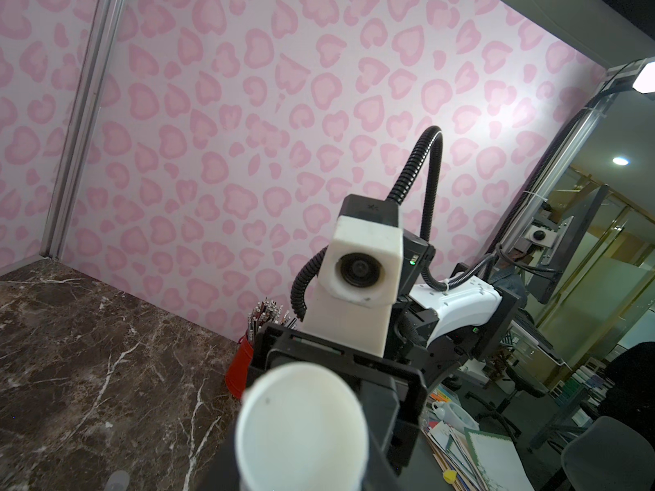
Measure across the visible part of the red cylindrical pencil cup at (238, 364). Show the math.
Actual size ≈ 12.3 cm
Edges: (232, 394), (245, 336)
Apparent size = √((245 - 232)² + (394 - 336)²) = 59 px
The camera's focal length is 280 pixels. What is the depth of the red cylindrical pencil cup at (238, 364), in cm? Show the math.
Distance from the camera = focal length · actual size / apparent size = 280 · 12.3 / 59 = 58.4 cm
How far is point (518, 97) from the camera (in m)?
0.634
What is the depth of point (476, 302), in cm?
37.8
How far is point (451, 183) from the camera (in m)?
0.687
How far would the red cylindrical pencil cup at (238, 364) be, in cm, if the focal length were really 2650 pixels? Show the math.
Distance from the camera = focal length · actual size / apparent size = 2650 · 12.3 / 59 = 552.5 cm
